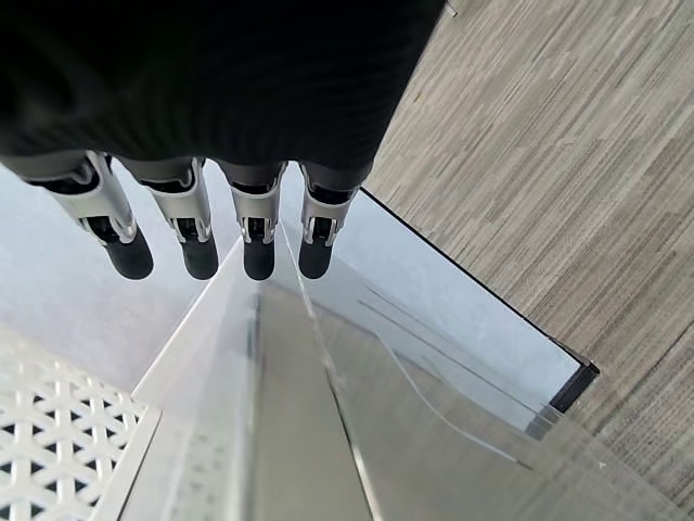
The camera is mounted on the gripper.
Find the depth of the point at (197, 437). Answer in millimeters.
I'd estimate 91 millimeters.
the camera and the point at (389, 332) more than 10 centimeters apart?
Yep.
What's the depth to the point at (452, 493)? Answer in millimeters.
The point at (452, 493) sits about 121 millimeters away.
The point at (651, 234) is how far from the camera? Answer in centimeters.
Close to 76.9 centimeters.
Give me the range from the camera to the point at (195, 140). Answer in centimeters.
The camera is 6.0 centimeters from the point at (195, 140).
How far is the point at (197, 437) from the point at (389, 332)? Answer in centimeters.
About 12.0 centimeters apart.
